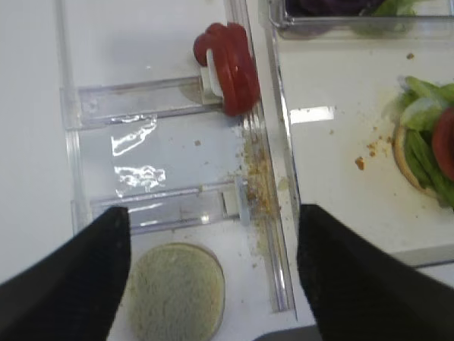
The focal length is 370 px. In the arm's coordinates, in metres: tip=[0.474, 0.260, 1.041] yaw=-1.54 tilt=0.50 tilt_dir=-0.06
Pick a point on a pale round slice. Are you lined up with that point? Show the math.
Pale round slice: pixel (174, 293)
Where the gripper would land: (198, 207)
Gap right in the image ≈ -0.021 m
Gap up in the image ≈ -0.071 m
Image right, in the arm's axes = (cos(yaw), sin(yaw)) = (cos(-1.54), sin(-1.54)) = (0.031, -1.000)
Image up, in the arm's axes = (-sin(yaw), cos(yaw)) = (1.000, 0.031)
Move = gap right × image right + gap up × image up = -0.021 × (0.031, -1.000) + (-0.071) × (1.000, 0.031) = (-0.072, 0.019) m
Target = tip + move = (0.474, 0.260) + (-0.072, 0.019) = (0.402, 0.279) m
Distance to move = √((-0.072)² + 0.019²) = 0.074 m
Lined up (within 0.02 m)? 0.074 ≥ 0.02, so no
